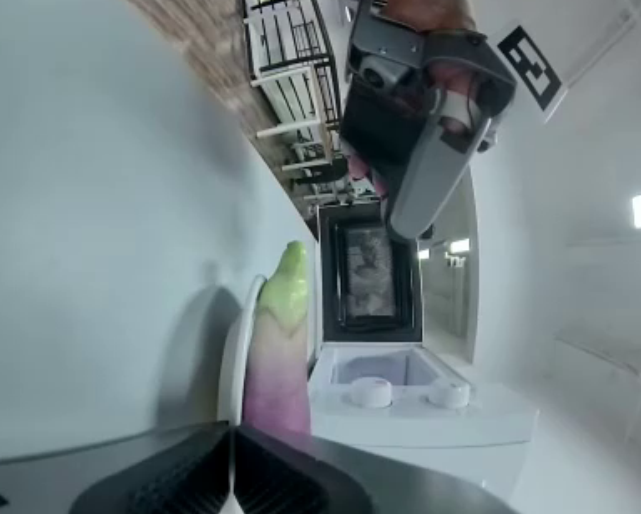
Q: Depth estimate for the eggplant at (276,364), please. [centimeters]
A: Close to 12.1 cm.
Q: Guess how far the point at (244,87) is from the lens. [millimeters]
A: The depth is 2579 mm.
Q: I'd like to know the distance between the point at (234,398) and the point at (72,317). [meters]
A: Roughly 0.080 m in a straight line.
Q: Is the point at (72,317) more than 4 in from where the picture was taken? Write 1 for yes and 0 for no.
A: 0
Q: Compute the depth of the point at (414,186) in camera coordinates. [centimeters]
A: Close to 18.5 cm.
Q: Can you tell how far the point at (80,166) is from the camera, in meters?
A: 0.058 m, roughly.
